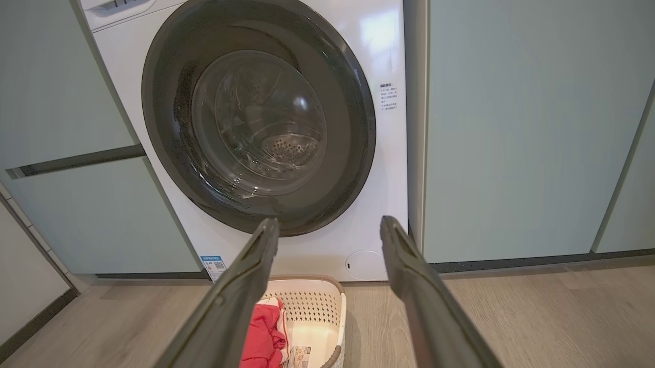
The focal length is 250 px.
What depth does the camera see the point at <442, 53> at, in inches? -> 16.8
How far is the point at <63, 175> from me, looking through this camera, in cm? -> 65.4
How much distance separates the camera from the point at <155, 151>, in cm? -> 54.7
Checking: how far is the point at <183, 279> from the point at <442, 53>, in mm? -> 981
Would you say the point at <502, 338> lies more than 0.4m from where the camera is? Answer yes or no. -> yes
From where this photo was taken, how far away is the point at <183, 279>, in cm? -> 84.9
